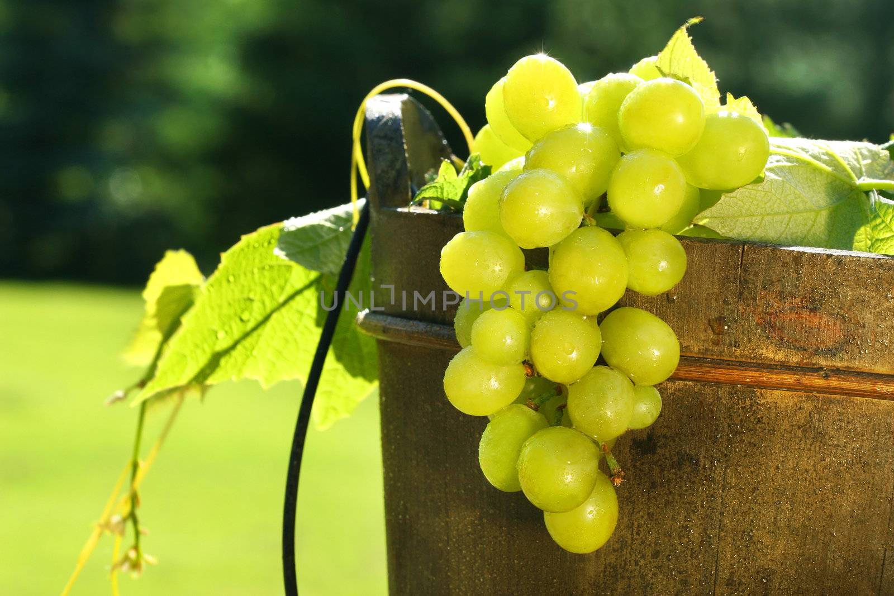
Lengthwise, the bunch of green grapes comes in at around 4.9 inches.
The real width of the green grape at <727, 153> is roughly 0.8 inches.
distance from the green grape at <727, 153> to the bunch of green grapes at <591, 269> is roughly 2.0 inches
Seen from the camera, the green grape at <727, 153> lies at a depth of 13.8 inches.
